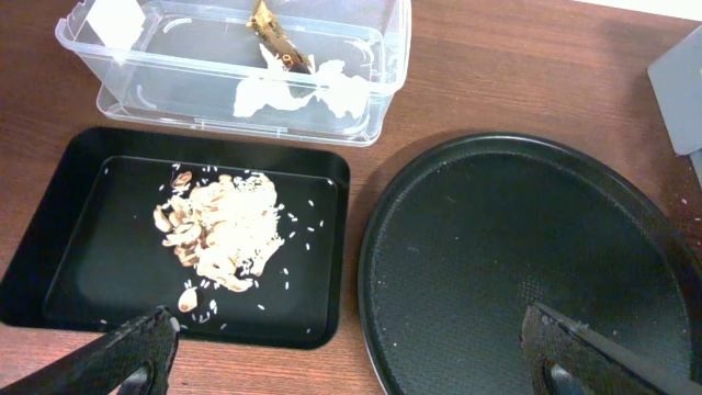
Looking at this photo, what's the depth of the spot at pixel [340, 27]? Answer in inches. Tell me briefly. The camera is 19.0 inches from the spot at pixel [340, 27].
How far into the scene is the spot at pixel [590, 268], counting from the camera? Answer in inches. Tell me briefly. Its depth is about 14.9 inches.
Need to know the nearer one: the spot at pixel [516, 214] or the spot at pixel [497, 341]. Tell me briefly. Should be the spot at pixel [497, 341].
Tell me the distance between the camera and the spot at pixel [38, 199]. Answer in inches. Tell me briefly. It's 13.7 inches away.
Which lies at the greater depth: the spot at pixel [46, 45] or the spot at pixel [488, 334]? Tell me briefly. The more distant is the spot at pixel [46, 45].
